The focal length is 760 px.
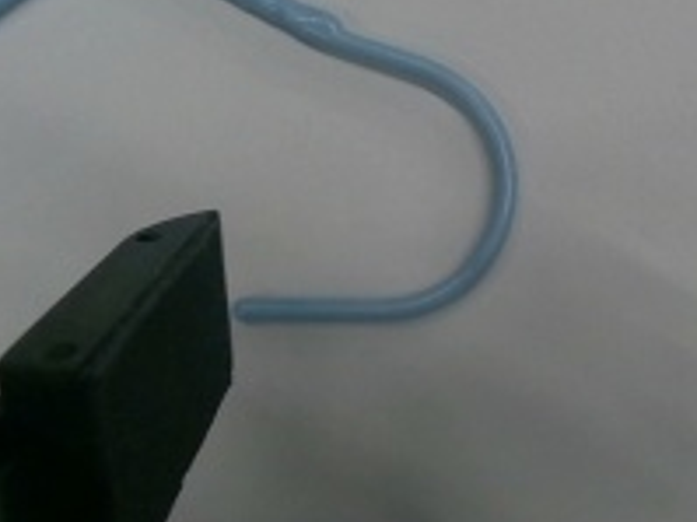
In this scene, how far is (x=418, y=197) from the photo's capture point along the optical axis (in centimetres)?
14.5

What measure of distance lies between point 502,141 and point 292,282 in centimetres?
4.8

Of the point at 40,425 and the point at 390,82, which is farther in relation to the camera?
the point at 390,82

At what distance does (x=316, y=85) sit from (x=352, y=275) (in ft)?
0.122

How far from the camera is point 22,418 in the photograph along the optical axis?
0.069m

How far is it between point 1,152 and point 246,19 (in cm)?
5.5

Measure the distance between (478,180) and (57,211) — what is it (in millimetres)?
82

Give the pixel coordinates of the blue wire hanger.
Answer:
[502, 176]

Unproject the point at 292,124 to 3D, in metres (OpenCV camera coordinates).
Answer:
(-0.010, -0.027, 0.148)

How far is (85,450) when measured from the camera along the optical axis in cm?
6.9

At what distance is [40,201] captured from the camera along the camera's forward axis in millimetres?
156

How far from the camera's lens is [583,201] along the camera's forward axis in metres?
0.140

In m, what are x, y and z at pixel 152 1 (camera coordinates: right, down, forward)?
(-0.038, -0.051, 0.152)

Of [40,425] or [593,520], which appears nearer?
[40,425]

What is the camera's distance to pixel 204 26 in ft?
0.495

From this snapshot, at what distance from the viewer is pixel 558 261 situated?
0.463ft

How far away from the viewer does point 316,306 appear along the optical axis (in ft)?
0.482
